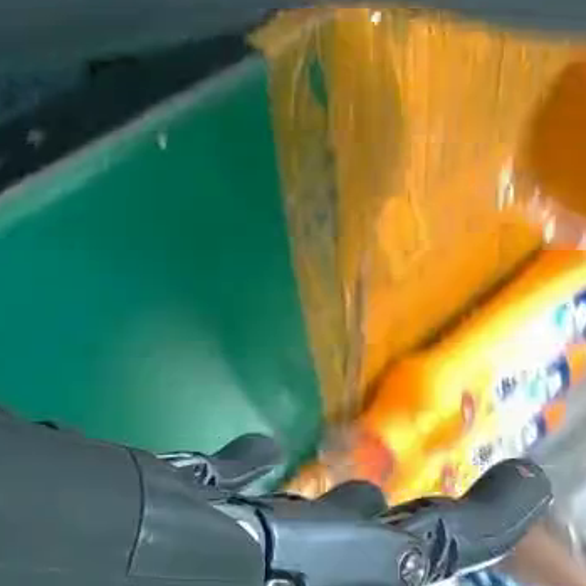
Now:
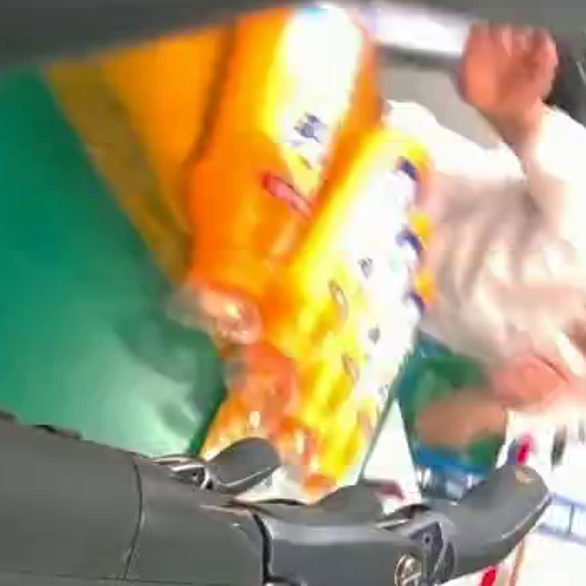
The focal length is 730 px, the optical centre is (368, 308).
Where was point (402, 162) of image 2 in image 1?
[585, 292]
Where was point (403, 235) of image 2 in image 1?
[556, 366]
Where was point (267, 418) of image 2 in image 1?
hidden
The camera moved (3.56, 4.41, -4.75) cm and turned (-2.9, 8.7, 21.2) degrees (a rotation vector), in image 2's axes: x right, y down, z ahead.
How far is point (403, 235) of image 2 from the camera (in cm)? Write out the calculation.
Same point in image 1: (556, 366)
Lens distortion: small
With the camera's turn undone = (556, 366) rotated by (2.9, -8.7, -21.2) degrees = (445, 279)
Parallax in y = 279 - 235 = 44 px
Pixels from centre = 279 - 308 = -29 px
Depth = (focal length * move down - pixels from centre * move ahead) / parallax = (730 * 4.41 - (-29) * (-4.75)) / 44 = (3219.3 - 137.75) / 44 = 3081.55 / 44 = 70.0 cm
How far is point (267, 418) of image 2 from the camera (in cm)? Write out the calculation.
Same point in image 1: hidden, so can't triangulate
Depth: about 67.4 cm
